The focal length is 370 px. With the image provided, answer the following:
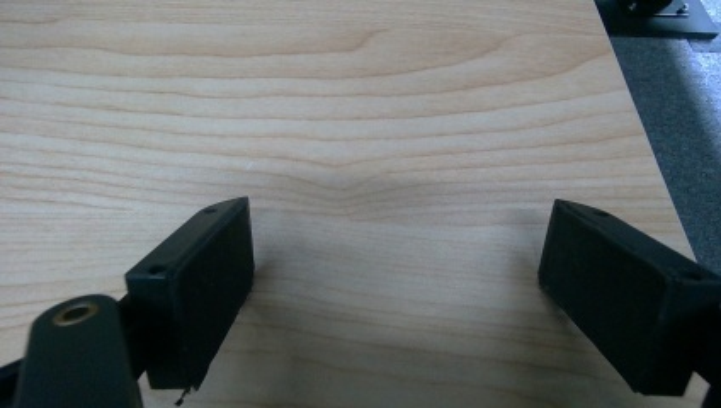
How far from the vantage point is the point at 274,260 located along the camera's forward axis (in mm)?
105

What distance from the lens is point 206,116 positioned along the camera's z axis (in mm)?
129

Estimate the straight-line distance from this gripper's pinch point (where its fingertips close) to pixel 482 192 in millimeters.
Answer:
31

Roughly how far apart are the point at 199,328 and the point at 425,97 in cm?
10.4

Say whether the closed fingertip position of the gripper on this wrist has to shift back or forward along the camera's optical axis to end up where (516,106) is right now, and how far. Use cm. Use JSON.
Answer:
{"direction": "forward", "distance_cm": 1.8}

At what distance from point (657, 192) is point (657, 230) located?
0.044 ft

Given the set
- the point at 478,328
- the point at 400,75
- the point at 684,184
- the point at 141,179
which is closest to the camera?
the point at 478,328

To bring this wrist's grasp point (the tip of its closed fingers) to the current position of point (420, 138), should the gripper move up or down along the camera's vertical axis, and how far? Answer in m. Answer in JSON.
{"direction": "up", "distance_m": 0.028}

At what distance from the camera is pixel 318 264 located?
4.11 inches

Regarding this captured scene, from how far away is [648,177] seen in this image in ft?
0.386

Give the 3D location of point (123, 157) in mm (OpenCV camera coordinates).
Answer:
(-78, -15, 121)

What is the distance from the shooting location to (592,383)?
0.092 metres

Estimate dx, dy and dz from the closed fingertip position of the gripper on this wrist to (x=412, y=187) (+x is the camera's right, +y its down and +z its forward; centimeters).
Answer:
(0.8, -1.1, 0.3)

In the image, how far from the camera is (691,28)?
1038 mm

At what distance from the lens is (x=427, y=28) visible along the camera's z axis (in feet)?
0.491

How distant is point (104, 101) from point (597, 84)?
0.180m

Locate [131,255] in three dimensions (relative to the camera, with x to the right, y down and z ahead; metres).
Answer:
(-0.066, 0.015, 0.106)

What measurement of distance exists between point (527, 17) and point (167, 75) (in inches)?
5.73

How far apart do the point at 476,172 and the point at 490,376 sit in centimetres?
5.9

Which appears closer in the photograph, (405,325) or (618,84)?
(405,325)

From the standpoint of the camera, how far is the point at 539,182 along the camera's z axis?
0.383 ft

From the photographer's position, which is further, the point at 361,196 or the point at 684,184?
the point at 684,184

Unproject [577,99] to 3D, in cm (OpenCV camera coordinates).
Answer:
(7.8, -3.8, 13.2)

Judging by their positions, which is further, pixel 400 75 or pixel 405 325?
pixel 400 75

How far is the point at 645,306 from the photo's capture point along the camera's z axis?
64 mm

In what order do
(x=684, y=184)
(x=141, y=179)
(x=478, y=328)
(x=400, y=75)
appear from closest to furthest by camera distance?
1. (x=478, y=328)
2. (x=141, y=179)
3. (x=400, y=75)
4. (x=684, y=184)
